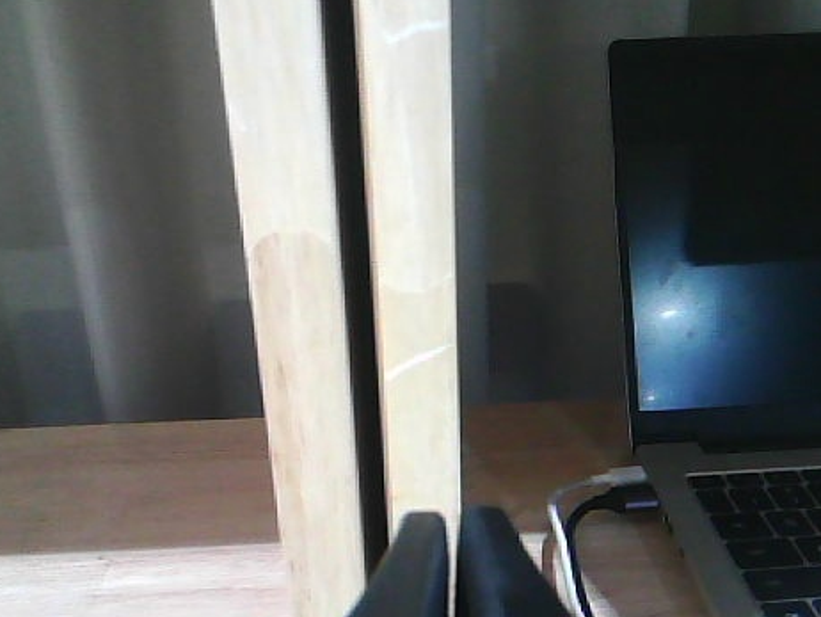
How much does the wrist need to advance for the fingertips to be even with the wooden post near x=409, y=230? Reply in plain English. Answer: Around 50 millimetres forward.
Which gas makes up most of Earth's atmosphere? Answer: Nitrogen
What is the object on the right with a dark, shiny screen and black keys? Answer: It is an open laptop.
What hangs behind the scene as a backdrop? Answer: A grey, partly see-through curtain seems to hang behind the scene.
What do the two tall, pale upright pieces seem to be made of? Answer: They seem to be made of wood.
Alignment to the wooden post near x=409, y=230, two components please: lateral and vertical. Reply in plain English. Answer: 6 millimetres to the left and 35 millimetres up, roughly.
